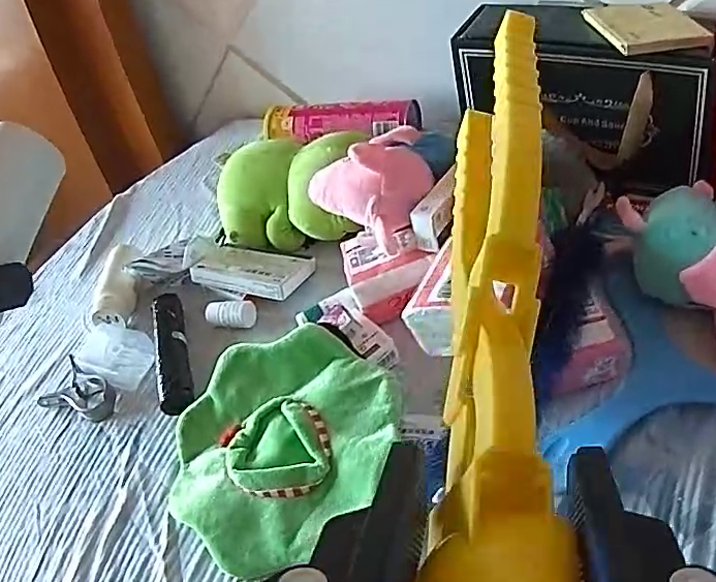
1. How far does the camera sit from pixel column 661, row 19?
That's 55.9 cm.
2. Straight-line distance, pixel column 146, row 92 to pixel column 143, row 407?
Somewhere around 56.2 cm.
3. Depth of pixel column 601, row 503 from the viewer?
That's 9.2 cm.
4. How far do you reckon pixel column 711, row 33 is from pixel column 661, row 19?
That's roughly 5.5 cm.
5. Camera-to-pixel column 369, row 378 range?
53.0 cm or so.
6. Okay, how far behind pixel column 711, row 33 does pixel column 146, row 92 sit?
Looks like 41.8 cm.
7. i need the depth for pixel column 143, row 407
About 62.5 cm from the camera.
